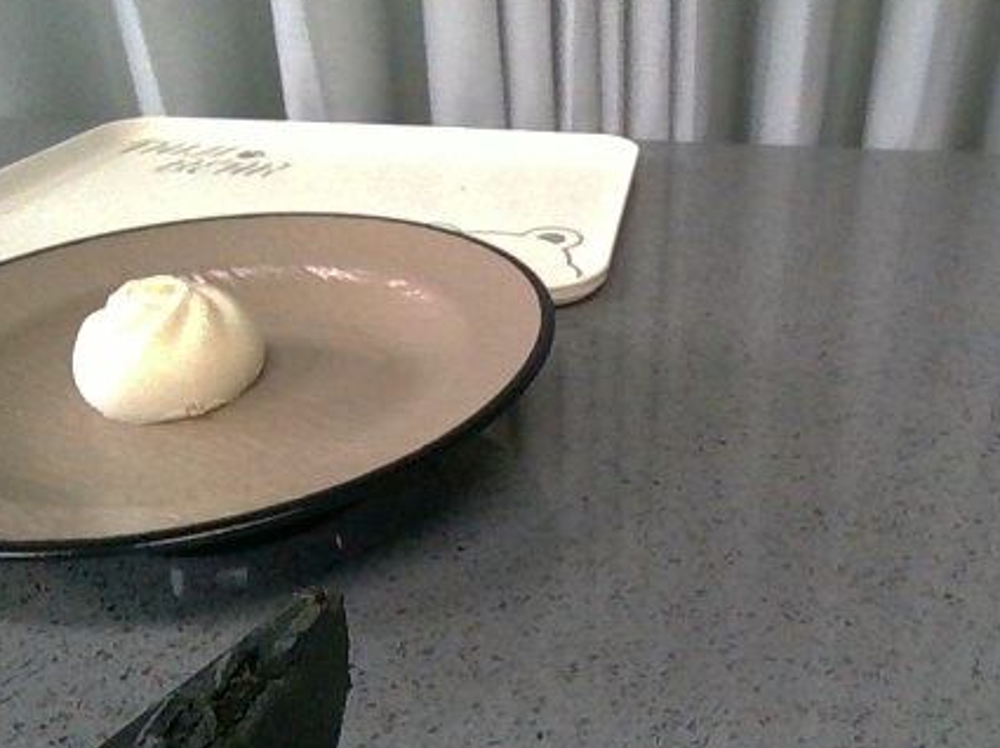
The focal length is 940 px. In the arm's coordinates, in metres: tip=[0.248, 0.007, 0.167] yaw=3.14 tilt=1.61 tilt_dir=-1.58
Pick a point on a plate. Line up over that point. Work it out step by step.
Plate: at (403, 328)
Spot straight below the gripper: below the picture
Error right in the picture ≈ -0.095 m
Error up in the picture ≈ 0.251 m
Picture right, in the arm's axes = (cos(yaw), sin(yaw)) = (cos(3.14), sin(3.14)) = (-1.000, 0.002)
Picture up, in the arm's axes = (-sin(yaw), cos(yaw)) = (-0.002, -1.000)
Move = error right × picture right + error up × picture up = -0.095 × (-1.000, 0.002) + 0.251 × (-0.002, -1.000) = (0.094, -0.251) m
Goal = tip + move = (0.248, 0.007) + (0.094, -0.251) = (0.342, -0.244) m
Length of the move = √(0.094² + (-0.251)²) = 0.268 m
Lined up to begin with (within 0.02 m)? 0.268 ≥ 0.02, so no
